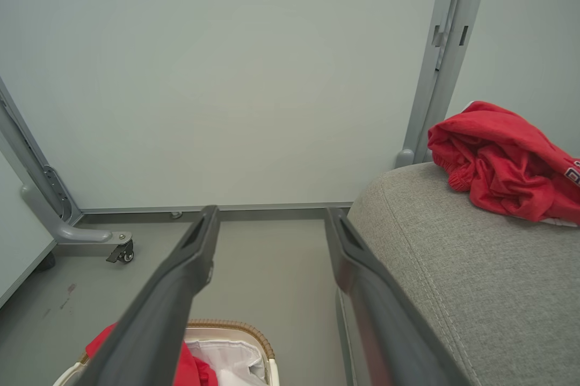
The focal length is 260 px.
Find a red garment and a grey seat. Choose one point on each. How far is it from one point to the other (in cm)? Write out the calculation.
Red garment: at (528, 183), depth ≈ 23.4 cm
Grey seat: at (500, 275), depth ≈ 21.6 cm
Difference in the image plane ≈ 9.1 cm
Depth difference = 23.4 - 21.6 = 1.8 cm
Distance = √(difference in the image plane² + depth difference²) = √(9.1² + 1.8²) = 9.3 cm
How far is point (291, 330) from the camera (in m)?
0.536
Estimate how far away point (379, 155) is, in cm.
65.6
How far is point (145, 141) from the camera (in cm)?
67.3
